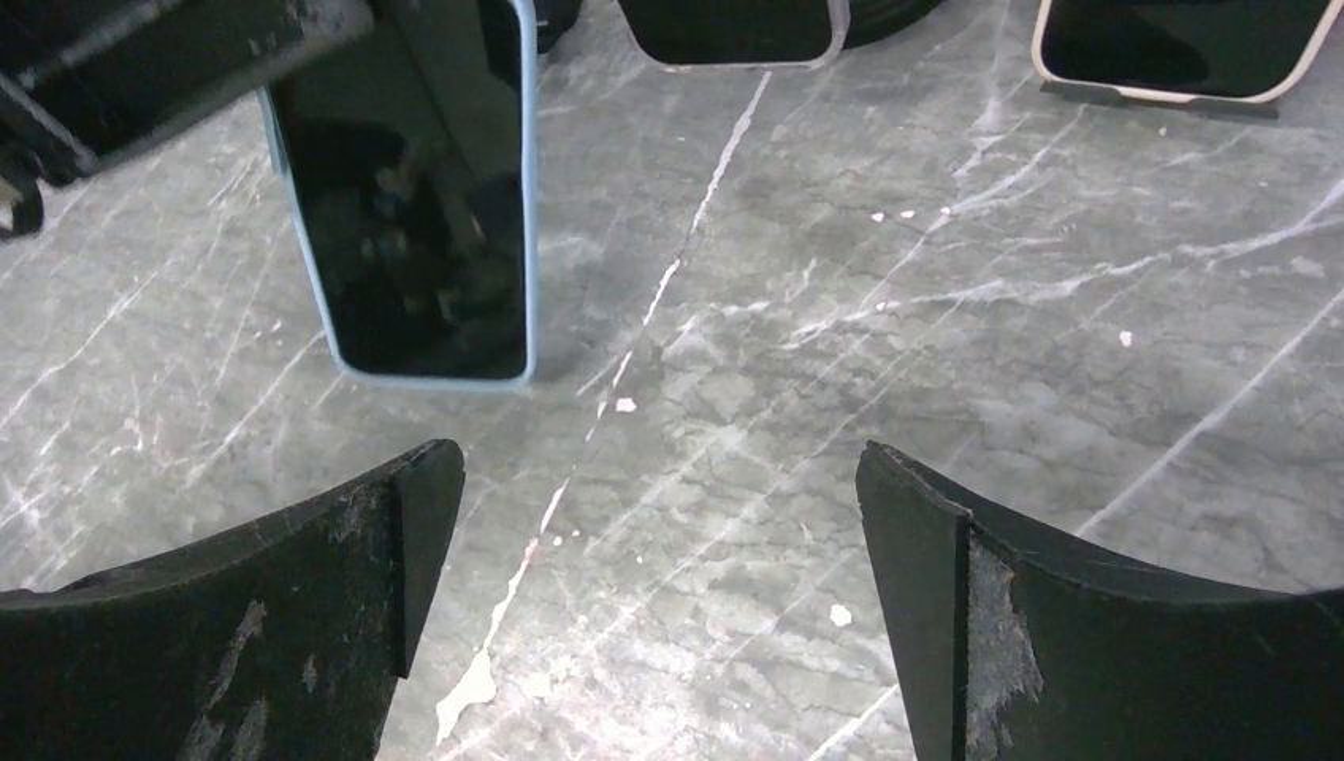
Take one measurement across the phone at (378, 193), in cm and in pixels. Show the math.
Actual size ~ 7.6 cm
Opposite edges: (288, 193), (534, 195)
Apparent size = sqrt((534 - 288)**2 + (195 - 193)**2) = 246 px
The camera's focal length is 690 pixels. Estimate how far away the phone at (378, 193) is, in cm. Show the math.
Distance = focal length * actual size / apparent size = 690 * 7.6 / 246 = 21.3 cm
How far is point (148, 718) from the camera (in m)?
0.065
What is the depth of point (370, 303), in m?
0.231
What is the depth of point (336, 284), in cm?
22.7
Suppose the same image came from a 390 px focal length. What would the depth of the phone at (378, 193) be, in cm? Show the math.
Distance = focal length * actual size / apparent size = 390 * 7.6 / 246 = 12.0 cm
